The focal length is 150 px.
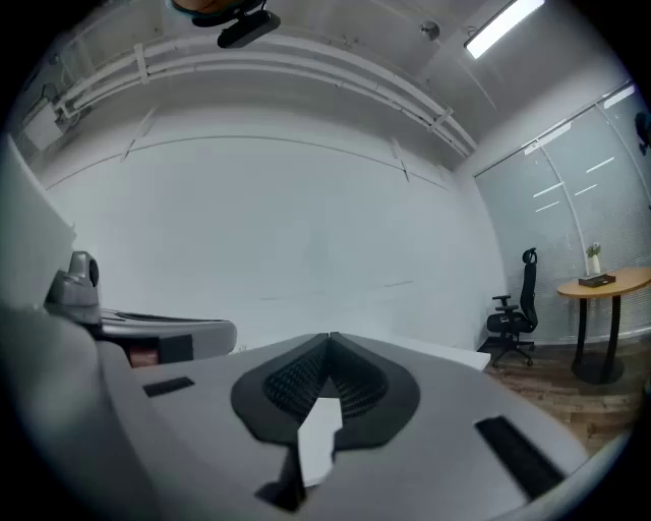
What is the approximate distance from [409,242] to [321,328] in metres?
0.86

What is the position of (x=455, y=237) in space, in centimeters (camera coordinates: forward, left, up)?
(139.2, -139.2, 22.9)

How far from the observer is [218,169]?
0.68 meters

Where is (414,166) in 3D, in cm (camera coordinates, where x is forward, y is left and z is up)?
(144.7, -97.7, 103.9)

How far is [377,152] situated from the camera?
122.5cm

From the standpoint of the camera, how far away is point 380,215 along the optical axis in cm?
101.9

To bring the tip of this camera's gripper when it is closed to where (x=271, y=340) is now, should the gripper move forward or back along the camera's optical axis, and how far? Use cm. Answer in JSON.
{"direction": "forward", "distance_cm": 51.3}

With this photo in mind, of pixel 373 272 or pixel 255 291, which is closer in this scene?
pixel 255 291

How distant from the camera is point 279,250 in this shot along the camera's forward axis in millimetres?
721

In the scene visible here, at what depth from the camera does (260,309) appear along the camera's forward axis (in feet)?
2.08

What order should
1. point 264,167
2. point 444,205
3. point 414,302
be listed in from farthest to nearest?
point 444,205
point 414,302
point 264,167

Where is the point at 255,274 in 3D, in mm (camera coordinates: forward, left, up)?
(659, 326, -71)

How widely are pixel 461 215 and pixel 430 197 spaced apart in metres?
0.74

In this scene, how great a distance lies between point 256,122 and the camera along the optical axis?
83.6cm

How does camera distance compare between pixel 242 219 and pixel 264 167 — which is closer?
pixel 242 219

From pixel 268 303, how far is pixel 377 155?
1.46m

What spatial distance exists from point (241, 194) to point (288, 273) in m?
0.48

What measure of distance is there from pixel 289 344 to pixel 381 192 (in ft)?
4.01

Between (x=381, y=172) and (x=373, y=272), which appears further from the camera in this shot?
(x=381, y=172)

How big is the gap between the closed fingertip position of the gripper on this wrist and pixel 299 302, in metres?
0.63

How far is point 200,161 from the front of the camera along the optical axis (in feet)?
2.13

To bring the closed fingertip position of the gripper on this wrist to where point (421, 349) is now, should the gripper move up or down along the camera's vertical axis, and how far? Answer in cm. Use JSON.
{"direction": "down", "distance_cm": 34.3}

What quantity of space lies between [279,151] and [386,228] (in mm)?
874

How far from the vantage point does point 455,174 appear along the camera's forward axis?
189.8 centimetres

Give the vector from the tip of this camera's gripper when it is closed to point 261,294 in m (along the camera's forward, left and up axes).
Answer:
(0.543, 0.288, -0.109)

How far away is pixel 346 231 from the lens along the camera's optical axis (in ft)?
2.89

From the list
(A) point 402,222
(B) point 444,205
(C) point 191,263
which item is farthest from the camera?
(B) point 444,205
